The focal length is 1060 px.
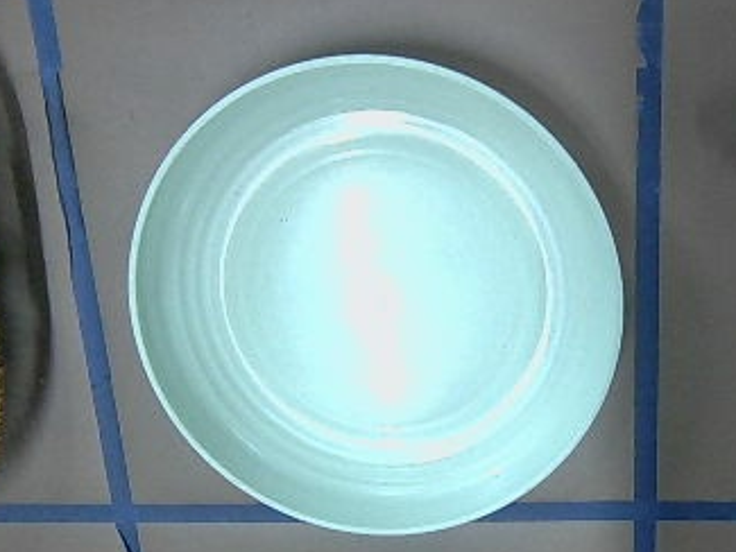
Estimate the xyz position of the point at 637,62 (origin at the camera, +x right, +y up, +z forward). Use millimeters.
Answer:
(103, 82, 402)

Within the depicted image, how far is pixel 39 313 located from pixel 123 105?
0.329ft

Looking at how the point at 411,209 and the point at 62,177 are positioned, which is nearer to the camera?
the point at 411,209

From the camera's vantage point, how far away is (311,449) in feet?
1.498

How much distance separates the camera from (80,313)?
0.473 meters

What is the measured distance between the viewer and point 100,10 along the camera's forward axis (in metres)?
0.436

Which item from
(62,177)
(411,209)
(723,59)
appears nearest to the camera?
(723,59)

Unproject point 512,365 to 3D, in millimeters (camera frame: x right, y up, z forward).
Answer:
(60, -37, 432)

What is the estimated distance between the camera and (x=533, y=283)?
0.421 m

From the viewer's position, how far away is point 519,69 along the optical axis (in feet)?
1.348

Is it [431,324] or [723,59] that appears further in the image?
[431,324]

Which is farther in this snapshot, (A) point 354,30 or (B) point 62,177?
(B) point 62,177

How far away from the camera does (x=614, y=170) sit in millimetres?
414

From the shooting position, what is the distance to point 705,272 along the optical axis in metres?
0.418

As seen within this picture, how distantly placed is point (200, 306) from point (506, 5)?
0.565 ft

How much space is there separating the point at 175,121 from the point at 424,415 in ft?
0.515

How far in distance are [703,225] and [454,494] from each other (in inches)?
5.98

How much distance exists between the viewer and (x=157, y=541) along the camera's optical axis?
1.631ft

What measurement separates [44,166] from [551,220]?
8.27 inches

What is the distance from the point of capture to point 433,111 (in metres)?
0.406

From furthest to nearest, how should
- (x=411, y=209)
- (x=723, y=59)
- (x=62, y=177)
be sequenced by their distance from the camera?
(x=62, y=177), (x=411, y=209), (x=723, y=59)

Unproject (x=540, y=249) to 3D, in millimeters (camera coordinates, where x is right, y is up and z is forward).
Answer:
(68, 10, 416)
